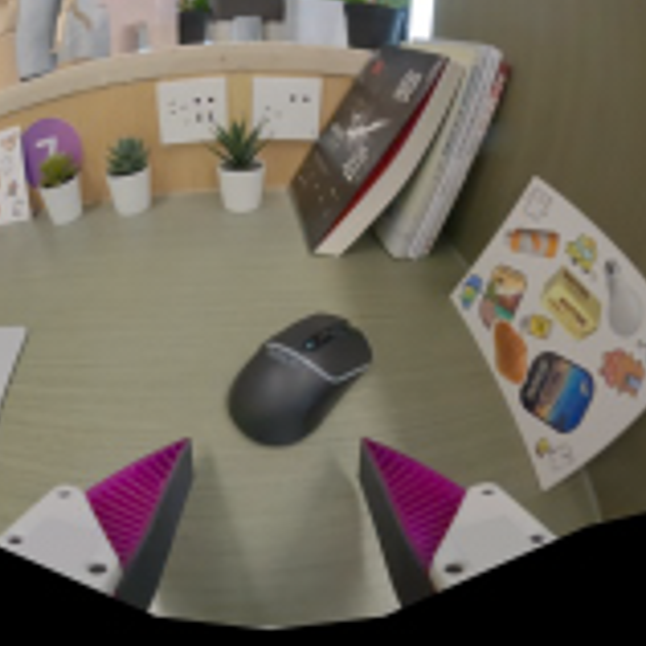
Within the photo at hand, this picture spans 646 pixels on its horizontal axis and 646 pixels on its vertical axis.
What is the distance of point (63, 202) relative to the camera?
344 millimetres

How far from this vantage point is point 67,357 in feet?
0.746

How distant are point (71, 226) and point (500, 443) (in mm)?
513

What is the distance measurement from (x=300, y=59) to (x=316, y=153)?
0.126 metres

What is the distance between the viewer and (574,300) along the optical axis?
211 millimetres

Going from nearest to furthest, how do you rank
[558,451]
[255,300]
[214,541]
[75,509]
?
[75,509], [214,541], [558,451], [255,300]

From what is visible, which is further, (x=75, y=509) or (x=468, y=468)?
(x=468, y=468)

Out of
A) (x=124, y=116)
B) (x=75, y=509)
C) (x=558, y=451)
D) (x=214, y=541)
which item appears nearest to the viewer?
(x=75, y=509)

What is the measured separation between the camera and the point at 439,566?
6.9 centimetres

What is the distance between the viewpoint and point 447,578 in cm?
6.3

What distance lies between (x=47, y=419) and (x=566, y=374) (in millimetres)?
367

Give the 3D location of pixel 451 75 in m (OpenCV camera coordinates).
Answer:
(0.121, -0.208, 0.238)

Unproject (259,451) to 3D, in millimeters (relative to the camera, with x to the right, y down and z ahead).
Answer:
(-37, 79, 206)

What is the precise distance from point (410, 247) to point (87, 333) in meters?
0.321

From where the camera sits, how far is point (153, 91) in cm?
33.3

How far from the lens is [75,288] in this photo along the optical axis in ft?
0.931

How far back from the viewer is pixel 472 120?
27.1cm

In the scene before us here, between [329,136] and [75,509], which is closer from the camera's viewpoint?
[75,509]

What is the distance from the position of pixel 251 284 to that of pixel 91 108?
1.062 feet

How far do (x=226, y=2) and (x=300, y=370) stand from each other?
0.483 metres

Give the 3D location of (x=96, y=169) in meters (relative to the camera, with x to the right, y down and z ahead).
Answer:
(-0.300, -0.207, 0.379)

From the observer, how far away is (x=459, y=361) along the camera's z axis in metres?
0.278

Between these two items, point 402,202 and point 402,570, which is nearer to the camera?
point 402,570
